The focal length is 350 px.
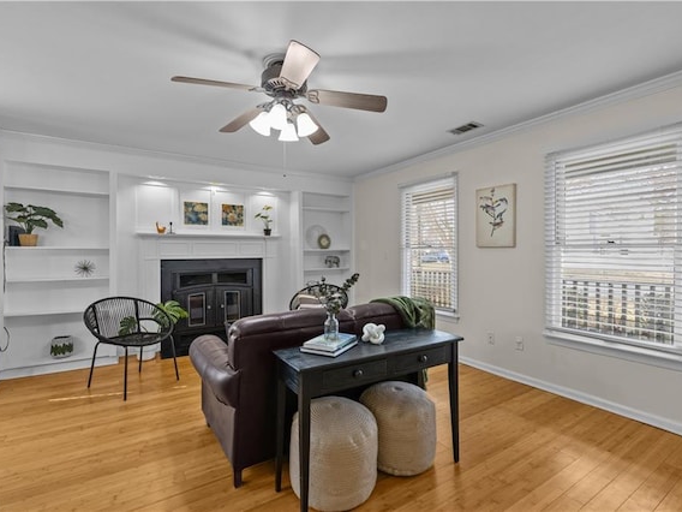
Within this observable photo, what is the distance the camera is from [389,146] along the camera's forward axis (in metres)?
4.17

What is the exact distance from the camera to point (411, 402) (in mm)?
2078

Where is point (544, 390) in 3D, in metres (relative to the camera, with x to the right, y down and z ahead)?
(1.89, 1.24, 3.30)

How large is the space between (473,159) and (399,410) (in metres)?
3.00

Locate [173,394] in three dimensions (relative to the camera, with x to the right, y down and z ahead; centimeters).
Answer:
(-155, 128, 326)

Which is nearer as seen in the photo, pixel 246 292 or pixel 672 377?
pixel 672 377

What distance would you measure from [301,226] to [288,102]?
3130 millimetres

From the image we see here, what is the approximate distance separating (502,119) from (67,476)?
425 centimetres

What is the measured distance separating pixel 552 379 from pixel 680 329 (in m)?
1.06

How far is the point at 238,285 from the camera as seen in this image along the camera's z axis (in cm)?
513

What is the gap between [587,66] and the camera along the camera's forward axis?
7.88ft

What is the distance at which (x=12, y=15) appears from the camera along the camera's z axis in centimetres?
185

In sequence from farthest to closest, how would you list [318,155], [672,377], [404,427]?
[318,155] → [672,377] → [404,427]

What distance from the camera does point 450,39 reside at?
2.07 m

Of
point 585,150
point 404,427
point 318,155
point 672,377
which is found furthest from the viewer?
point 318,155

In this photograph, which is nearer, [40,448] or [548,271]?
[40,448]

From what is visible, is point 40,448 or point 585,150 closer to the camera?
point 40,448

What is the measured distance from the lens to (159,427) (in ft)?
8.71

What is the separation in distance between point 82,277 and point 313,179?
331 cm

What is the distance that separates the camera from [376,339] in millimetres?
2099

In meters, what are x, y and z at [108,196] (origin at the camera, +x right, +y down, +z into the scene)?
(-2.77, -0.71, 4.20)

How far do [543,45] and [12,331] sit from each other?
5454 mm

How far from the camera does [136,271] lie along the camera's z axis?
4.40 metres
